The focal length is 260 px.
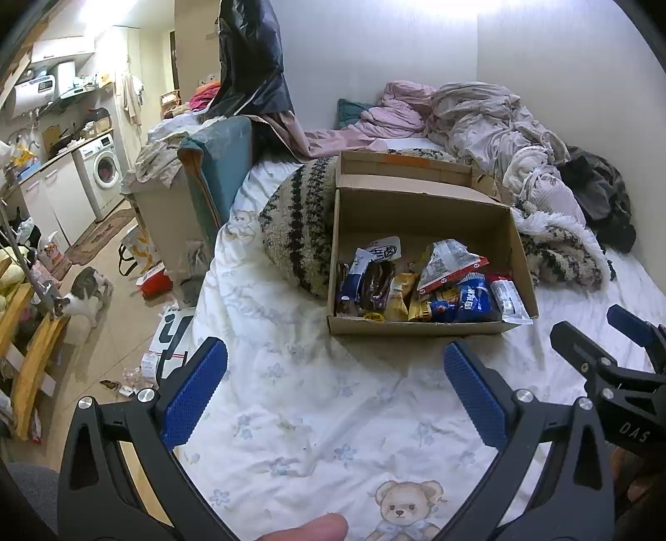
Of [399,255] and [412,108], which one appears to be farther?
[412,108]

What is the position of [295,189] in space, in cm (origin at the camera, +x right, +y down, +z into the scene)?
(-7.4, -14.5, 46.6)

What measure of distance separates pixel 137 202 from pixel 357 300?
2.935ft

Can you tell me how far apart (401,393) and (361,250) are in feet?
0.680

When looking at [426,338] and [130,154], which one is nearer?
[426,338]

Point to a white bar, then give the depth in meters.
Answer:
(510, 300), 0.271 meters

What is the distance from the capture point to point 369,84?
1.365m

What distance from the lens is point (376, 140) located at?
1091mm

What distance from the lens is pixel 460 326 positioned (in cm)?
27.2

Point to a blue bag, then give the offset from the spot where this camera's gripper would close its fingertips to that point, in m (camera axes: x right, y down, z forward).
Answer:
[470,302], offset (0.165, 0.008, 0.147)

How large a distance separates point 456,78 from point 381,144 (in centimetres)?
100.8

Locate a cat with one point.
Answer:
(85,291)

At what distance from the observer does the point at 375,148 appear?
1.045 meters

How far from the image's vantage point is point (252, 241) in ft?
1.684

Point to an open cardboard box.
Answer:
[421, 208]

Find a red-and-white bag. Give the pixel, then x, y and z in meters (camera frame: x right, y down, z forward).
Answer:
[450,262], at (0.153, -0.005, 0.316)

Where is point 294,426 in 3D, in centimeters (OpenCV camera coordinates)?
(-4.5, 18.0, 24.6)

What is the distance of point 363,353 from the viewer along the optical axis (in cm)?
32.4

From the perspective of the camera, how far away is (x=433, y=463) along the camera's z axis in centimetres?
20.5

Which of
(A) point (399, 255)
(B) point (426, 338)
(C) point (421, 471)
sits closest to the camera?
(C) point (421, 471)

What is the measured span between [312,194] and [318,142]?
2.969 feet

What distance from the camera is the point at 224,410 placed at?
0.255m
